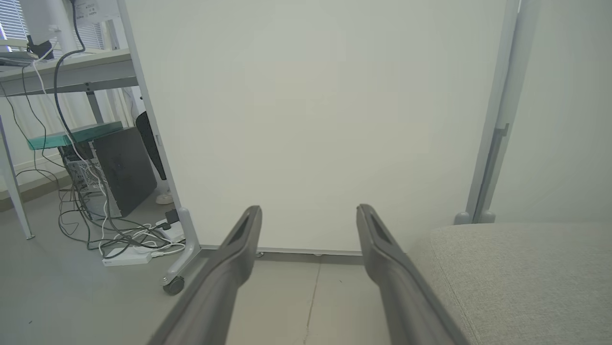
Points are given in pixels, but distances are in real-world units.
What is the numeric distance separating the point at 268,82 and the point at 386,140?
0.355m

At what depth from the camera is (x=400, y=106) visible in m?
0.611

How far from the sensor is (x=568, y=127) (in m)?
0.567

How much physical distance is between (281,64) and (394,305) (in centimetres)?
63.7

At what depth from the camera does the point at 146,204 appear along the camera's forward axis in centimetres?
143.8

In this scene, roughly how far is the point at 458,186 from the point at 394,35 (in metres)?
0.440

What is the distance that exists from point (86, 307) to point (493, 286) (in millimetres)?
1053

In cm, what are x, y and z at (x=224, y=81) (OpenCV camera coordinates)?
(-21.8, -24.7, 64.9)

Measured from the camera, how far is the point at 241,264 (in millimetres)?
82

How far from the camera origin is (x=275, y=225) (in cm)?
79.6

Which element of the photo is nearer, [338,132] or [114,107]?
[338,132]

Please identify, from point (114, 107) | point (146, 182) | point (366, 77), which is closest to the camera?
point (366, 77)

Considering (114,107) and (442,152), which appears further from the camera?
(114,107)

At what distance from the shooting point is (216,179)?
0.765m

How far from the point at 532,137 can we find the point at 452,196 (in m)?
0.246

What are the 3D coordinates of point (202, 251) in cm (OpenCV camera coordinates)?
(-40.7, 32.1, 94.4)

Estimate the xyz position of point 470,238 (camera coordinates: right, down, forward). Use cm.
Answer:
(28.2, 11.2, 39.2)

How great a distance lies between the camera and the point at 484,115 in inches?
23.31

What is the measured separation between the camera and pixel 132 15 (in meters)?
0.620

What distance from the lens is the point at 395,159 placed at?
0.662 meters

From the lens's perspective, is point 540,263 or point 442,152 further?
point 442,152

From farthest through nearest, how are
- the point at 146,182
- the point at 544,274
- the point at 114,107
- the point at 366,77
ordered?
1. the point at 114,107
2. the point at 146,182
3. the point at 366,77
4. the point at 544,274

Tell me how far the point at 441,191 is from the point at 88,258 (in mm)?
1356
